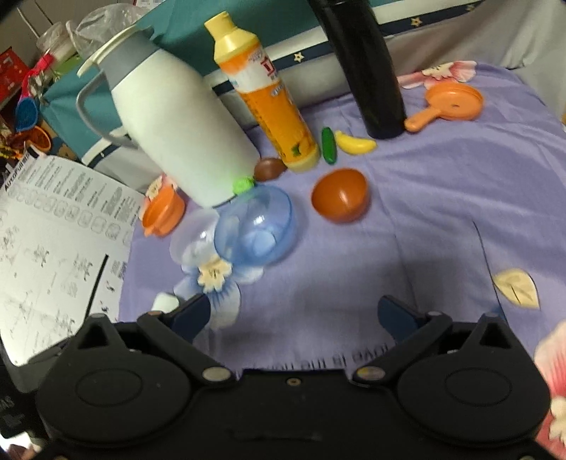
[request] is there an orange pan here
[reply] yes
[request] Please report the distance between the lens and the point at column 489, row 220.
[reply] about 209 millimetres
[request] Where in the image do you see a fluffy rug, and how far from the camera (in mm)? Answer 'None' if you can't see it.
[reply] None
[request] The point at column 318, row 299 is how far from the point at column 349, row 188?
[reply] about 126 millimetres
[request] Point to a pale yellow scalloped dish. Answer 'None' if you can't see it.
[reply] None
